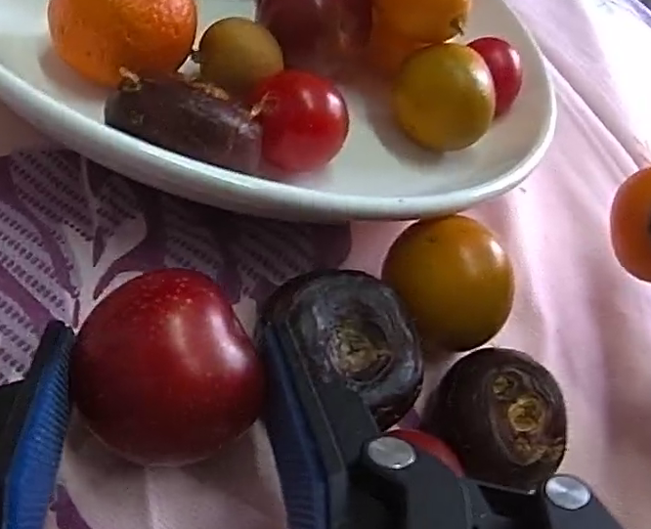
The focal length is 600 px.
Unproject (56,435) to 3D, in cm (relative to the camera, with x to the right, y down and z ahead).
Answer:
(-4.7, 3.2, 9.8)

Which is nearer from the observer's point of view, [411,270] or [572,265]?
[411,270]

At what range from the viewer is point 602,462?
0.557ft

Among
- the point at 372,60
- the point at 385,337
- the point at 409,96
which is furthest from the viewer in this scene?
the point at 372,60

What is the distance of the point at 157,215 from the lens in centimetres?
16.3

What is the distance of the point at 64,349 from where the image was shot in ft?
0.348

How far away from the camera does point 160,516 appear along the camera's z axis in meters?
0.119

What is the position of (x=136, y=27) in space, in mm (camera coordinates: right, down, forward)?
(-51, -66, 152)

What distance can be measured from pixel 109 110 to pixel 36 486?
91 millimetres

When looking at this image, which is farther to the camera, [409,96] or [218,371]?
[409,96]

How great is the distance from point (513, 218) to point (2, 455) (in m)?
0.191

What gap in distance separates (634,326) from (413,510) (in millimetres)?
173

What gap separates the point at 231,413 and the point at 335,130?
0.092 m

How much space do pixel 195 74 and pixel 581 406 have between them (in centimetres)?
16.5

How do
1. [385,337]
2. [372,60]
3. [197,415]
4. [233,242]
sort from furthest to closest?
1. [372,60]
2. [233,242]
3. [385,337]
4. [197,415]

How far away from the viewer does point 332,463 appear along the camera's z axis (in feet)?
0.274

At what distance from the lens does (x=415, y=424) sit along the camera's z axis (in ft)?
0.499

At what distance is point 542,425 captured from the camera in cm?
14.4

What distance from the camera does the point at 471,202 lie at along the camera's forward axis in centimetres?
16.0

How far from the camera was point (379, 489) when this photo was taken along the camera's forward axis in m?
0.080

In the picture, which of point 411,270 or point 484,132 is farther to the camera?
point 484,132

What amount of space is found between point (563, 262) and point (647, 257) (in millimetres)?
54

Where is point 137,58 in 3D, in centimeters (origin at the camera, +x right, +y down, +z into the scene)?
(-5.2, -5.8, 15.7)
